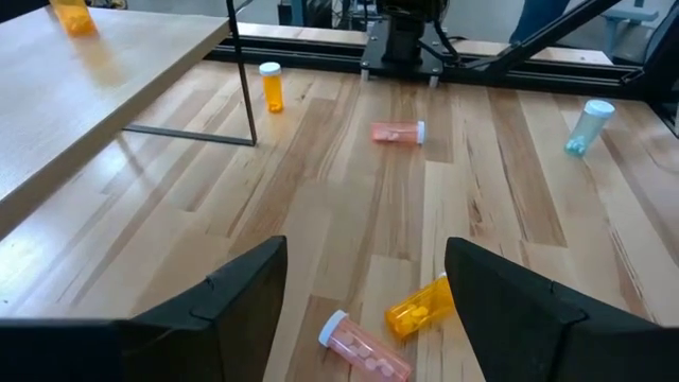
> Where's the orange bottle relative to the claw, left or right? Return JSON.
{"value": "right"}
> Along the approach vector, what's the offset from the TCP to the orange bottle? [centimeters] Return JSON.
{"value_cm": 12.1}
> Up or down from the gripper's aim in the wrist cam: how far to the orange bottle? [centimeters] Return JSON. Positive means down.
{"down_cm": 11.5}
